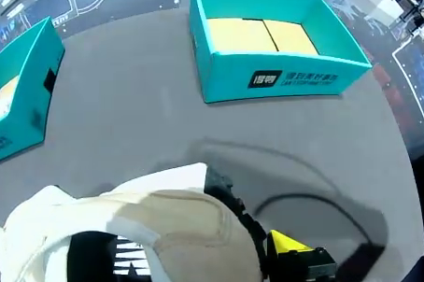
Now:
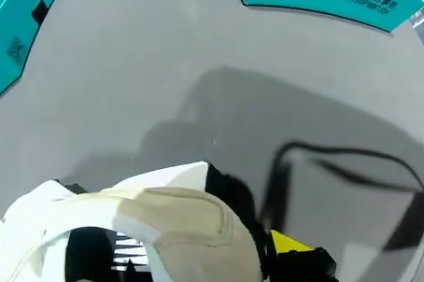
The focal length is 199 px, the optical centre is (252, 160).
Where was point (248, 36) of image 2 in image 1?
[207, 134]
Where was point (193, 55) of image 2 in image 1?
[171, 152]
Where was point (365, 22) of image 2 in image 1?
[312, 93]
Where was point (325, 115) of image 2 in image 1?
[258, 189]
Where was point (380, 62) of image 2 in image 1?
[319, 132]
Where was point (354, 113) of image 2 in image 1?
[282, 184]
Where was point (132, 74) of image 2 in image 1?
[134, 164]
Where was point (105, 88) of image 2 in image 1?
[117, 171]
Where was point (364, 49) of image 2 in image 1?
[304, 123]
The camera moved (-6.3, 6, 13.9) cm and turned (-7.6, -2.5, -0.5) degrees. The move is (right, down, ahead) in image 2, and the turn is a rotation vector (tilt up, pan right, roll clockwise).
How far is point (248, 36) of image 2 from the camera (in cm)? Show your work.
Match in image 1: (207, 134)
Lens distortion: too large to triangulate
Depth: about 21.7 cm
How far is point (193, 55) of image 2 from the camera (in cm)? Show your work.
Match in image 1: (171, 152)
Lens distortion: too large to triangulate
Depth: about 19.7 cm
